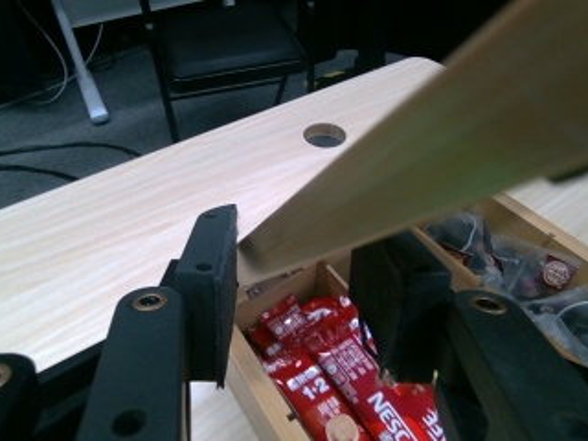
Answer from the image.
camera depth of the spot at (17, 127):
1557 mm
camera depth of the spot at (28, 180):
1334 mm
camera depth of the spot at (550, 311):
255 mm
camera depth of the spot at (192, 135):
1554 mm
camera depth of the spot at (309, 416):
191 mm
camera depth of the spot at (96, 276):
328 mm
